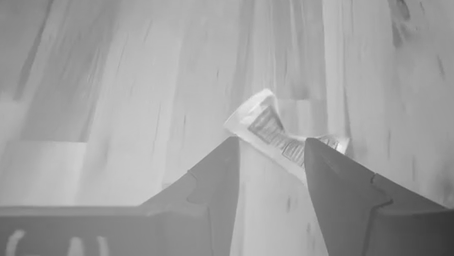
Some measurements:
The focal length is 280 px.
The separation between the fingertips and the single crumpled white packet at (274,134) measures four centimetres.
